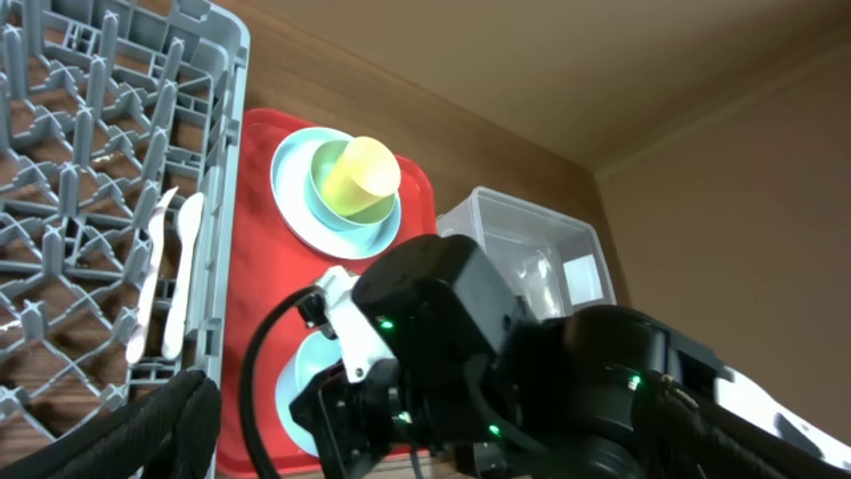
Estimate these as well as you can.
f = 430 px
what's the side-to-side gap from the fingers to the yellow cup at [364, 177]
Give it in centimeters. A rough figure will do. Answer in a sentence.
Measured left/right from the fingertips, the yellow cup at [364, 177] sits 7 centimeters to the left.
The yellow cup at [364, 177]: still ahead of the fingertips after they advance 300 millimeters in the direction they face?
Yes.
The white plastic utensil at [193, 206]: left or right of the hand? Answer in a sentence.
The side of the gripper that the white plastic utensil at [193, 206] is on is the left.
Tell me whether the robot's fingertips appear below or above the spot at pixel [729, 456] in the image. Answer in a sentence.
The robot's fingertips appear above the spot at pixel [729, 456] in the image.
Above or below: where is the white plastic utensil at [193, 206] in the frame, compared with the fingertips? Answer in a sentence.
The white plastic utensil at [193, 206] appears above the fingertips in the frame.
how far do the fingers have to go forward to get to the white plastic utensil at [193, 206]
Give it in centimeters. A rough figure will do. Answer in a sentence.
The along-axis distance from the fingertips to the white plastic utensil at [193, 206] works out to 30 centimeters.
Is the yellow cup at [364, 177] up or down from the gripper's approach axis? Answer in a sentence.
For pointing at the yellow cup at [364, 177], the required vertical shift in gripper coordinates is down.
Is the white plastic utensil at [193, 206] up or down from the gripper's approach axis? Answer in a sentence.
To aim directly at the white plastic utensil at [193, 206], the end effector must shift, in its own frame, down.
